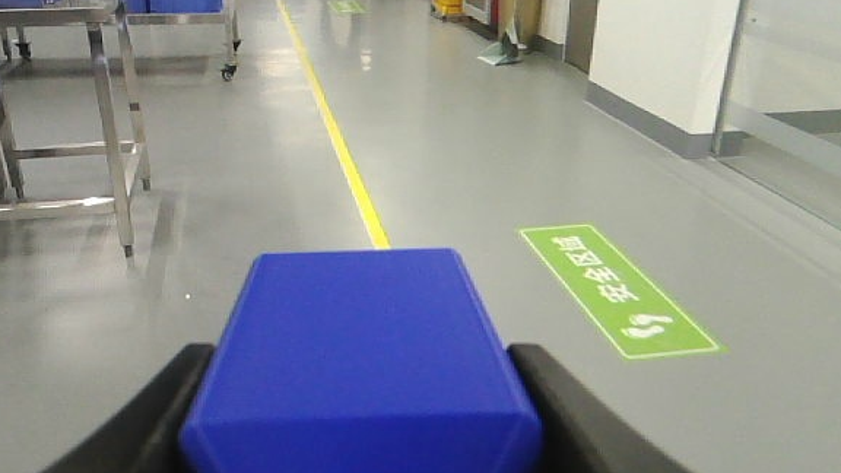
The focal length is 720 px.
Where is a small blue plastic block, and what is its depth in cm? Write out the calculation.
Location: (359, 434)
Edges: (185, 423), (537, 418)
Apparent size = √((537 - 185)² + (423 - 418)²) = 352 px
Physical size ≈ 4.4 cm
Distance = focal length × physical size / apparent size = 720 × 4.4 / 352 = 9.0 cm
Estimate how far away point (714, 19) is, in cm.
288.7
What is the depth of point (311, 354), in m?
0.103
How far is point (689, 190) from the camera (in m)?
2.789
